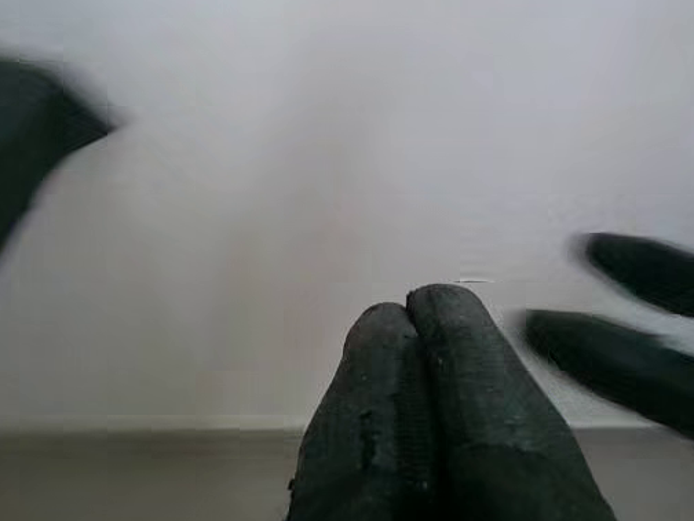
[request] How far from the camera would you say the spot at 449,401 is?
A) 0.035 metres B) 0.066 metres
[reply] B
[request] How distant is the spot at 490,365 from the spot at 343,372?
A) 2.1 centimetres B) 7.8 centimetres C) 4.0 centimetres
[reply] A
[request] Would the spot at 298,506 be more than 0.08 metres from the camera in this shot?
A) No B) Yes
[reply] A
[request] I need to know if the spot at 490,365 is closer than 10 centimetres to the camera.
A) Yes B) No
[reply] A
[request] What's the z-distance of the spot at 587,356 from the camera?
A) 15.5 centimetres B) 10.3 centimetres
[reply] A
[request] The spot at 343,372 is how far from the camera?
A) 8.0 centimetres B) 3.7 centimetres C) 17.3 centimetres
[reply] A
